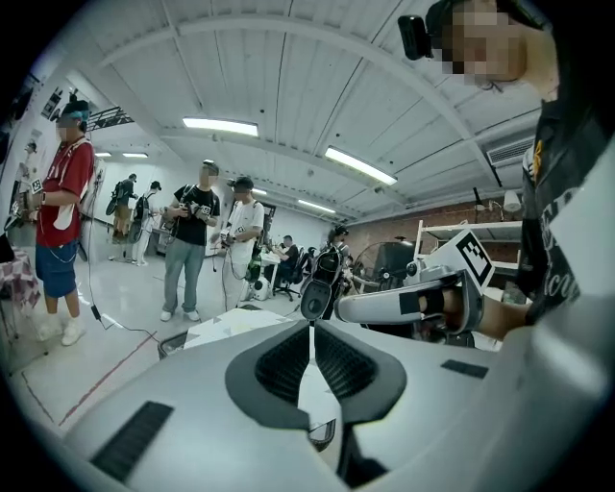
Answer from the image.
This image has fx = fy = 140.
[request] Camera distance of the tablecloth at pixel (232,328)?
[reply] 23.6 in
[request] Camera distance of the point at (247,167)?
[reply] 139.9 in
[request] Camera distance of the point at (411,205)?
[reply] 115.9 in
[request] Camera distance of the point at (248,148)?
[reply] 104.9 in
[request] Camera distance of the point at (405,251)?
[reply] 100.8 in
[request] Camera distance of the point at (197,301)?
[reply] 70.5 in
